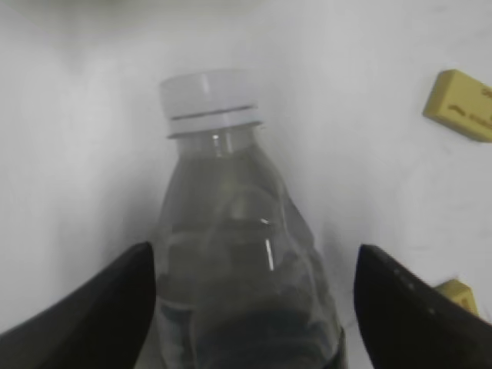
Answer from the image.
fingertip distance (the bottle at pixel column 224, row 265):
1.7 cm
